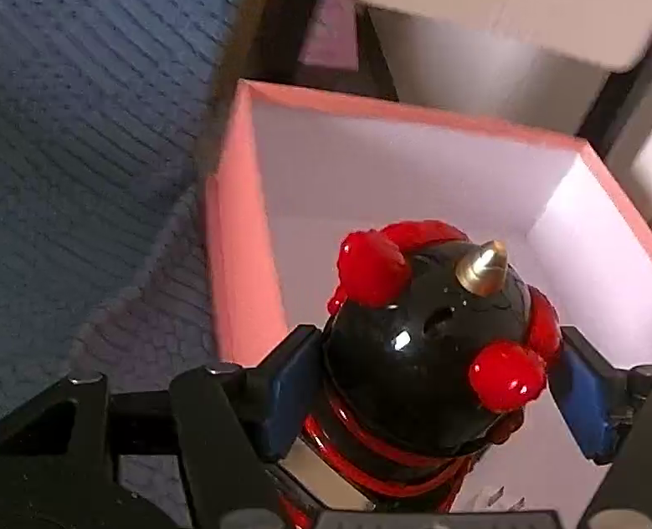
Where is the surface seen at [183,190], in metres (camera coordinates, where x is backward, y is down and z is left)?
(-0.493, -0.056, 0.114)

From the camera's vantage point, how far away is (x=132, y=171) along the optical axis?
1.521ft

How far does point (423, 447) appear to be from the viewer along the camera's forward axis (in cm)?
14.0

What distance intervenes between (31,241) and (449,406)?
0.38 metres

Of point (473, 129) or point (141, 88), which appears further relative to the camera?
point (473, 129)

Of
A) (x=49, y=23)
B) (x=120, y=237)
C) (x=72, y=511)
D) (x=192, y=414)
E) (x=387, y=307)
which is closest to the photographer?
(x=72, y=511)

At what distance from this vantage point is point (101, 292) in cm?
42.2

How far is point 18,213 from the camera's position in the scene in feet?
1.43

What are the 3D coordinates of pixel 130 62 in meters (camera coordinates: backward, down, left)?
(-0.402, -0.133, 0.137)

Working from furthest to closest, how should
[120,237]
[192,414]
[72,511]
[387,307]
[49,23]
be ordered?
[120,237] → [49,23] → [387,307] → [192,414] → [72,511]

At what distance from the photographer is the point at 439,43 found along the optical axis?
93.7cm

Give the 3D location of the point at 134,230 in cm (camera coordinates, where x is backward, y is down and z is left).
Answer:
(-46.8, -2.4, 14.7)

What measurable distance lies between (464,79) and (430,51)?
118mm

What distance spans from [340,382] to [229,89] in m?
0.36

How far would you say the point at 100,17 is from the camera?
37.3 cm

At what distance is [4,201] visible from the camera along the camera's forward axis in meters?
0.43

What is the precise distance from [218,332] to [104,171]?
150 mm

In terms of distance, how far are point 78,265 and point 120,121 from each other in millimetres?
106

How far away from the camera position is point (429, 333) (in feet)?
0.43

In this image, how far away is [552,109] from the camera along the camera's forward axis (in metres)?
0.67

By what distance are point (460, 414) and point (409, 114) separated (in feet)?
1.23

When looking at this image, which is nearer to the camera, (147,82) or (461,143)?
(147,82)

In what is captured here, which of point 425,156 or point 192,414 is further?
point 425,156
